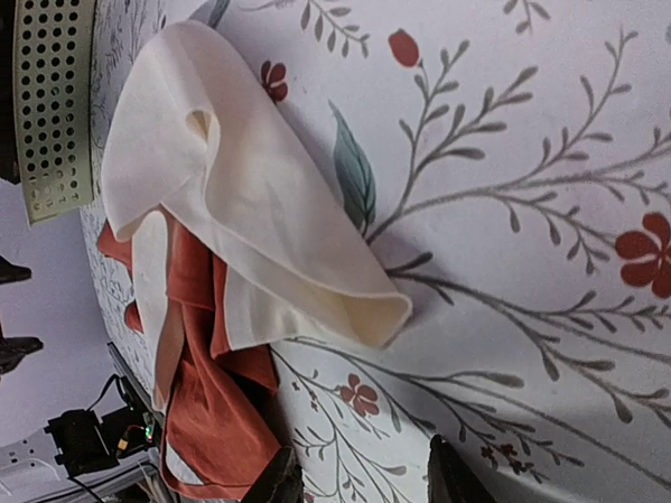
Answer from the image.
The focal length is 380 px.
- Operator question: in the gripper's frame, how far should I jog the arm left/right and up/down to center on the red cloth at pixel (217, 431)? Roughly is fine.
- Left by 6 centimetres / down by 4 centimetres.
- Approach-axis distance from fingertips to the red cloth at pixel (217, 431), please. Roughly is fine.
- 4 centimetres.
